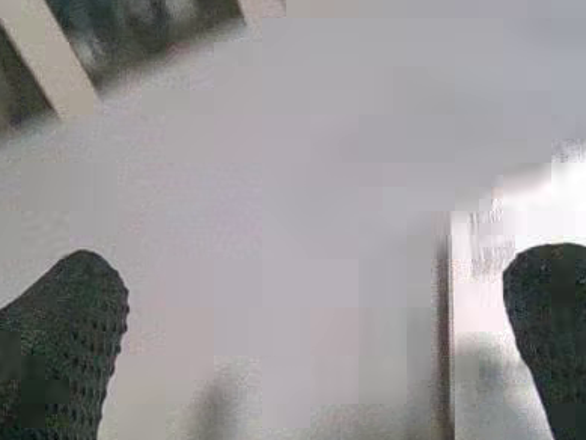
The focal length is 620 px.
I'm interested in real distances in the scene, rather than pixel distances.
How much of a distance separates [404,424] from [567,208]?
78 mm

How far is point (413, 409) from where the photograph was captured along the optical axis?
0.177 meters

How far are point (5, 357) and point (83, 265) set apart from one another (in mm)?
25

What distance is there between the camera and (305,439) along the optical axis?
18.0 cm

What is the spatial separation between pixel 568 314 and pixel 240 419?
0.129 m

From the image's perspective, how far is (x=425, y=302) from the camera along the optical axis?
8.11 inches

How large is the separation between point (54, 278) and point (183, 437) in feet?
0.397

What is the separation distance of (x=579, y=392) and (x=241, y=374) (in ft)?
0.450

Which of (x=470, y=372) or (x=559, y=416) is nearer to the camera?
(x=559, y=416)

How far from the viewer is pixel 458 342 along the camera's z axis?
16.1 cm

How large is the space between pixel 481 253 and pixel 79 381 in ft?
0.428

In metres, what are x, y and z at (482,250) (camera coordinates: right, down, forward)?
(0.055, 0.009, 0.180)

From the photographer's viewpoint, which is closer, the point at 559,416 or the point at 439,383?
the point at 559,416

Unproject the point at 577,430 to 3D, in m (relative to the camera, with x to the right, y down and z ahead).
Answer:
(0.039, 0.029, 0.084)

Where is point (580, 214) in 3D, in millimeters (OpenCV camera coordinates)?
(81, -1, 178)

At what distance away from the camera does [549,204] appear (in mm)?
185

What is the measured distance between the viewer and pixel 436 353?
0.190 metres

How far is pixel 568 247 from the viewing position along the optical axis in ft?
0.314

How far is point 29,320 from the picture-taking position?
0.253 ft

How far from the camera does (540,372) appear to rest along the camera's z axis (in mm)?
96
